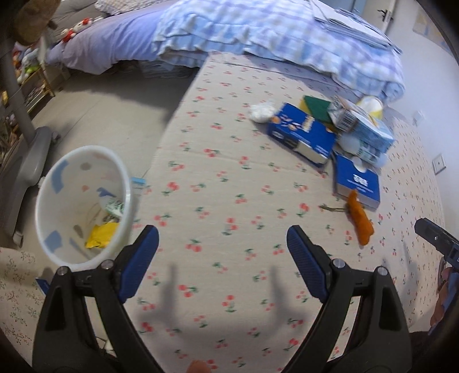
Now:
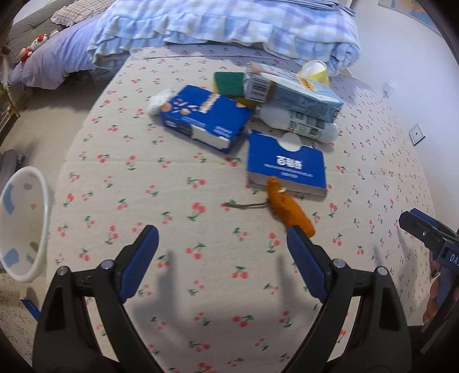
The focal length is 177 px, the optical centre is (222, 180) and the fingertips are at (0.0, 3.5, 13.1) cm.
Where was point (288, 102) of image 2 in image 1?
[362, 134]
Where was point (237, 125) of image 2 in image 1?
[329, 147]
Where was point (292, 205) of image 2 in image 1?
[362, 212]
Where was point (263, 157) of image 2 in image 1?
[345, 174]
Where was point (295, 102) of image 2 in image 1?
[366, 135]
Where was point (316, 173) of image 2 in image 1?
[375, 190]
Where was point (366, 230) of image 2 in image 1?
[399, 237]
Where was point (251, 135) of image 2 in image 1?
[337, 156]
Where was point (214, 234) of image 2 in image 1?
[314, 228]
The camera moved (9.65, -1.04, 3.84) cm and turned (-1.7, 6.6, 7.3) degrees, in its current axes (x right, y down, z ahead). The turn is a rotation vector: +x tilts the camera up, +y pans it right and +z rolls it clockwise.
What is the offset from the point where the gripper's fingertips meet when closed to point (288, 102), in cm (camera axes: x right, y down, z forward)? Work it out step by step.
Same point in image 1: (362, 134)
Lens distortion: too large to triangulate
Estimated depth ≈ 16.9 cm
Right of the camera ≈ 7.2 cm
Down from the camera ≈ -8.5 cm
Offset = (right, down, depth) - fingertips = (7.2, -8.5, 16.9) - (0.0, 3.5, 13.1) = (7.2, -12.0, 3.8) cm
Would the fingertips close on that exact spot? no
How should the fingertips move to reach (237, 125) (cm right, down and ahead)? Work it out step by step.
Same point in image 1: (329, 147)
Lens distortion: too large to triangulate
Estimated depth ≈ 17.5 cm
Right of the camera ≈ 1.6 cm
Down from the camera ≈ -5.6 cm
Offset = (right, down, depth) - fingertips = (1.6, -5.6, 17.5) - (0.0, 3.5, 13.1) = (1.6, -9.1, 4.4) cm
Would the fingertips close on that exact spot? no
